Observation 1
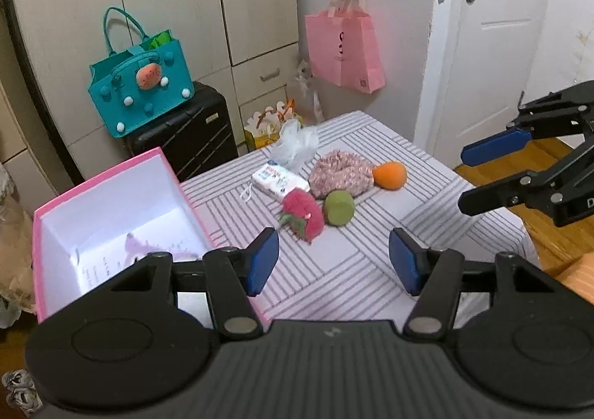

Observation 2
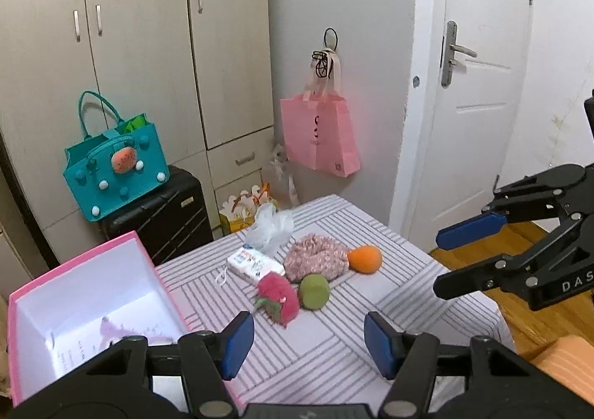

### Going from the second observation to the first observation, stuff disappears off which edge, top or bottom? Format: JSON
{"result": "top"}

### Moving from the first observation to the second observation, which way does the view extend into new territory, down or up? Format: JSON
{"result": "up"}

